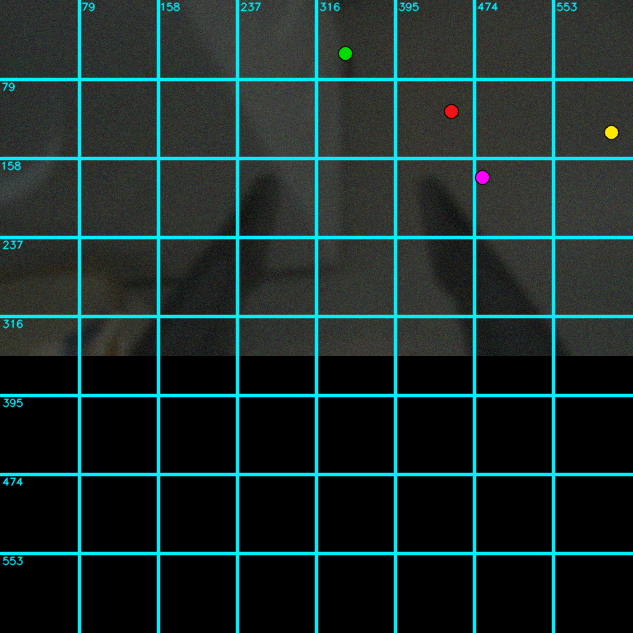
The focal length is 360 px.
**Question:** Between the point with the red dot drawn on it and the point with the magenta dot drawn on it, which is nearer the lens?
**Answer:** point with the magenta dot drawn on it

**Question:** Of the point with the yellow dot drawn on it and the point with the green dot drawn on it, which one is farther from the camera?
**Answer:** point with the green dot drawn on it

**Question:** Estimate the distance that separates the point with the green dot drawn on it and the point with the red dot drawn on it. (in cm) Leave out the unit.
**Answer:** 24.6

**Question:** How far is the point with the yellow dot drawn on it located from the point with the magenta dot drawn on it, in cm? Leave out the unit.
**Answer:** 17.7

